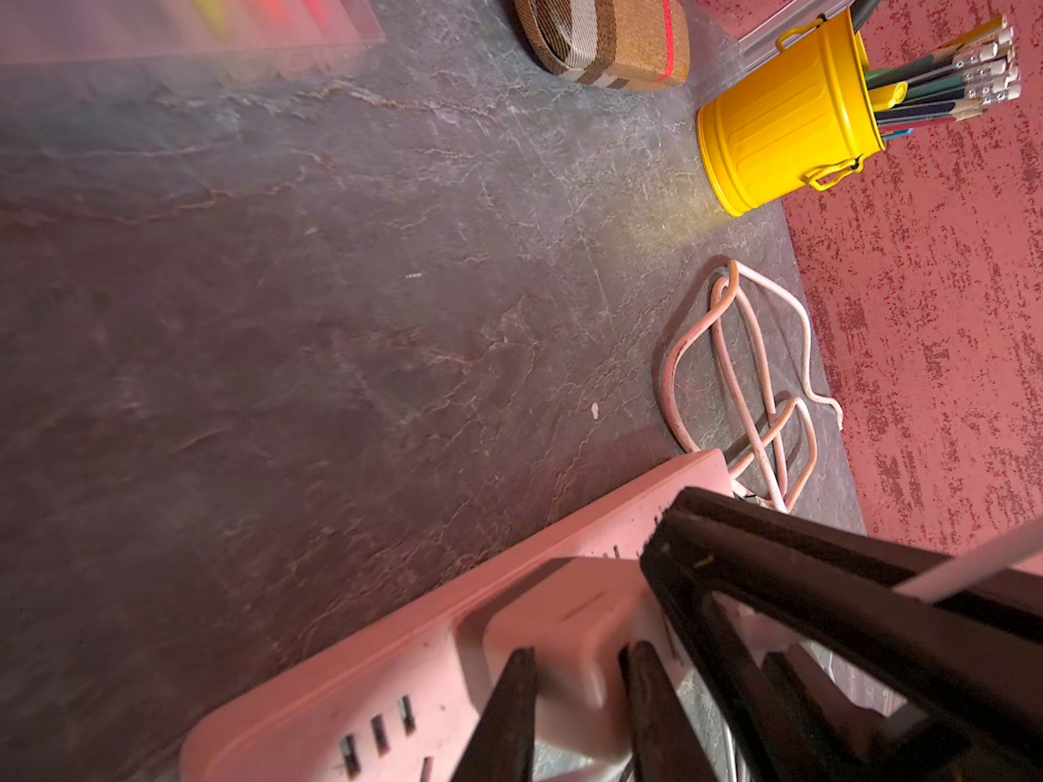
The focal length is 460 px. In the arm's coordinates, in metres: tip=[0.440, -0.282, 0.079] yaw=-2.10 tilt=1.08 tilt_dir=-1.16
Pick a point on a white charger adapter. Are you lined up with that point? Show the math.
White charger adapter: pixel (572, 623)
Spot straight below the gripper: (583, 667)
Error right in the picture ≈ -0.002 m
Error up in the picture ≈ 0.007 m
Picture right, in the arm's axes = (cos(yaw), sin(yaw)) = (cos(-2.10), sin(-2.10)) = (-0.505, -0.863)
Picture up, in the arm's axes = (-sin(yaw), cos(yaw)) = (0.863, -0.505)
Move = error right · picture right + error up · picture up = -0.002 · (-0.505, -0.863) + 0.007 · (0.863, -0.505) = (0.007, -0.002) m
Target = tip + move = (0.440, -0.282) + (0.007, -0.002) = (0.447, -0.284) m
Length of the move = √(0.007² + (-0.002)²) = 0.007 m
Lined up (within 0.02 m)? 0.007 < 0.02, so yes
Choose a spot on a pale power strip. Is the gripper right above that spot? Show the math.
Pale power strip: pixel (329, 709)
Spot straight below the gripper: (583, 667)
Error right in the picture ≈ -0.034 m
Error up in the picture ≈ -0.008 m
Picture right, in the arm's axes = (cos(yaw), sin(yaw)) = (cos(-2.10), sin(-2.10)) = (-0.505, -0.863)
Picture up, in the arm's axes = (-sin(yaw), cos(yaw)) = (0.863, -0.505)
Move = error right · picture right + error up · picture up = -0.034 · (-0.505, -0.863) + (-0.008) · (0.863, -0.505) = (0.010, 0.033) m
Target = tip + move = (0.440, -0.282) + (0.010, 0.033) = (0.450, -0.249) m
Length of the move = √(0.010² + 0.033²) = 0.034 m
Lined up (within 0.02 m)? 0.034 ≥ 0.02, so no
